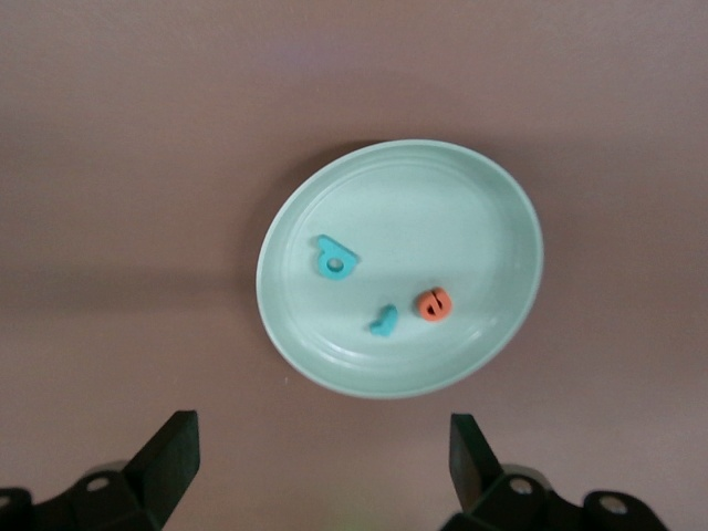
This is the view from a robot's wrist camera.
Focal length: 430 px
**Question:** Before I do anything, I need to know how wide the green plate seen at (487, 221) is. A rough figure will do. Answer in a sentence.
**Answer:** That'd be about 8 inches.

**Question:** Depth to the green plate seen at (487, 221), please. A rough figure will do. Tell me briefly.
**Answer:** 12 inches from the camera.

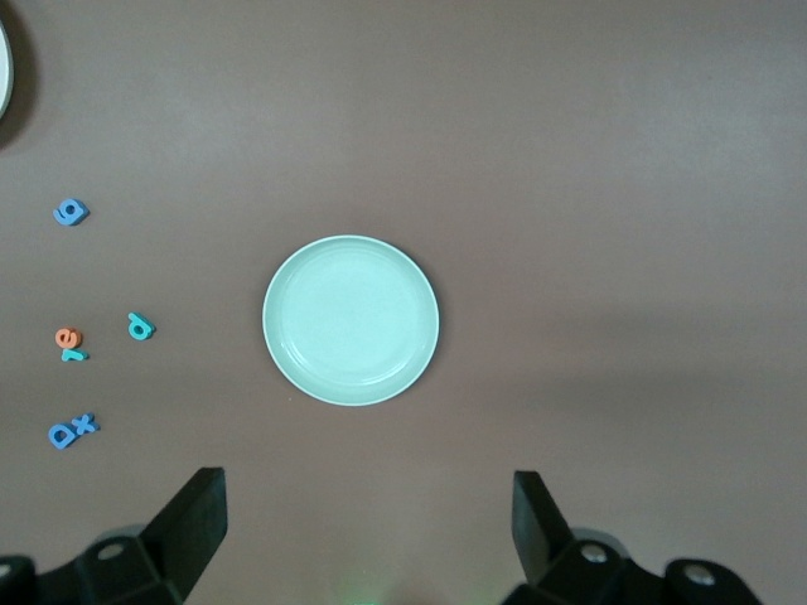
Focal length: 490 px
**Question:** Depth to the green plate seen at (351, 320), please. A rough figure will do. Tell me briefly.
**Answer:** 22 inches from the camera.

